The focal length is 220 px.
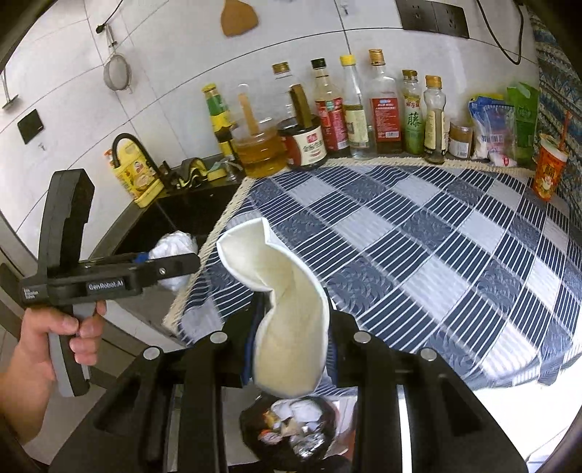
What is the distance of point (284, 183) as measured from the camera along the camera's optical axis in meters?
0.488

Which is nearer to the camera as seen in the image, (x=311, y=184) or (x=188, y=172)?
(x=311, y=184)

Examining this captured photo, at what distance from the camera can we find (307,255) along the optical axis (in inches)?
13.14

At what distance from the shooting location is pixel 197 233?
2.517 ft

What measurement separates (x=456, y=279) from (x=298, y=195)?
12.92 inches

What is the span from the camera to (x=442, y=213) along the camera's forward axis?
1.013ft

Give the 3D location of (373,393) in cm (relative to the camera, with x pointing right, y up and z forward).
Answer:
(2.4, -4.4, 5.0)

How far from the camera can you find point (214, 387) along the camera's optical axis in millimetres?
53

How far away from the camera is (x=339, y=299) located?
10.62 inches

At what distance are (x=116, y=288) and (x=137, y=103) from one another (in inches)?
31.40

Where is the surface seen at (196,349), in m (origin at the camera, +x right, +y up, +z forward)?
(-0.033, -0.039, 0.069)

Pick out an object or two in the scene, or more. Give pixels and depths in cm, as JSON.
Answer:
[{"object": "flattened white paper cup", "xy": [287, 320], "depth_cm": 8.5}]

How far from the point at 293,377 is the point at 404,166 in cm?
47.6

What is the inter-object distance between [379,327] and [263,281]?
194mm

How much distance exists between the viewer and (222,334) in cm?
7.8

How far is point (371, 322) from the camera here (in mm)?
237

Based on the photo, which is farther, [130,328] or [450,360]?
[130,328]

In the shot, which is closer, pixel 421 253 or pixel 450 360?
pixel 450 360
